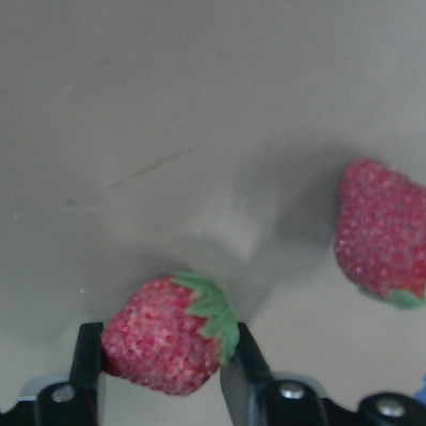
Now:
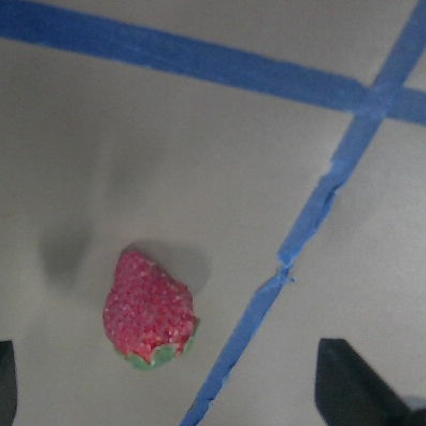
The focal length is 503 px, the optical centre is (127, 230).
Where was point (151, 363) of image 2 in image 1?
[425, 297]
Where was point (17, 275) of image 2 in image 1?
[215, 225]
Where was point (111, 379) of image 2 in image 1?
[337, 334]
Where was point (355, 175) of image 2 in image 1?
out of view
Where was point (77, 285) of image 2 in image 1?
[289, 222]
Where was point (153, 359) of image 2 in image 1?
out of view
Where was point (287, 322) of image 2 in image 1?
out of view
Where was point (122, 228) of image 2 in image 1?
[341, 132]
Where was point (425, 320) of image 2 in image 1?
out of view
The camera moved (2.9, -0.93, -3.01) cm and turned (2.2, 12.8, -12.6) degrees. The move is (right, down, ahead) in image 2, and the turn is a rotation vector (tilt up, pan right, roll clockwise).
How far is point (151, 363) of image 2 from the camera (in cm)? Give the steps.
Same point in image 1: (425, 297)
Lens distortion: small
Without the rotation = (425, 297) rotated by (-2.2, -12.8, 12.6) degrees = (270, 356)
Shift in x = 270 - 151 = 119 px
Pixels from centre = 270 - 127 = 143 px
Depth = (focal length · move right - pixels from centre · move ahead) / shift = (503 · 2.9 - 143 · (-3.01)) / 119 = (1458.7 - (-430.43)) / 119 = 1889.13 / 119 = 15.9 cm
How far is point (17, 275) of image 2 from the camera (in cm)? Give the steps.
Same point in image 1: (215, 225)
Lens distortion: small
Without the rotation = (215, 225) rotated by (-2.2, -12.8, 12.6) degrees = (100, 251)
Shift in x = 100 - 17 = 83 px
Pixels from centre = 100 - 127 = -27 px
Depth = (focal length · move right - pixels from centre · move ahead) / shift = (503 · 2.9 - (-27) · (-3.01)) / 83 = (1458.7 - 81.27) / 83 = 1377.43 / 83 = 16.6 cm
